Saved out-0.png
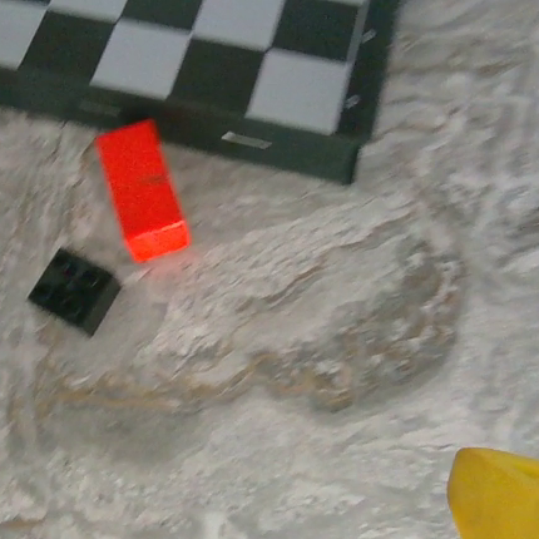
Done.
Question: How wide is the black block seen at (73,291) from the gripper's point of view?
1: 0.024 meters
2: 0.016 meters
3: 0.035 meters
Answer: 3

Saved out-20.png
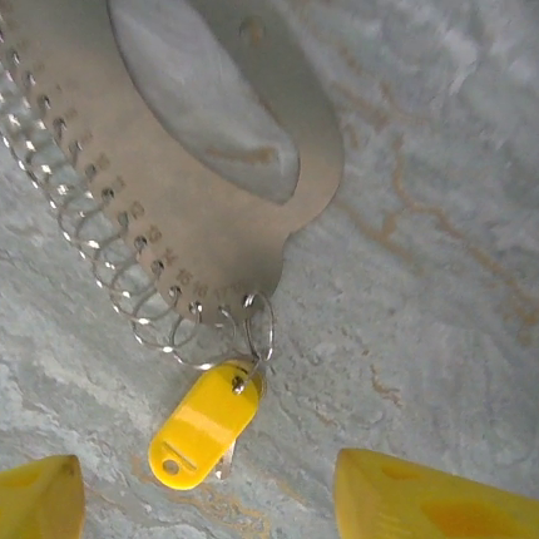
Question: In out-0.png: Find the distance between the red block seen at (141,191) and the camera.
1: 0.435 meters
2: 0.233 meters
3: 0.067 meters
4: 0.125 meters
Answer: 2

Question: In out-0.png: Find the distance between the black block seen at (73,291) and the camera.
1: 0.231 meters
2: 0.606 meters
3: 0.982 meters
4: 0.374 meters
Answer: 1

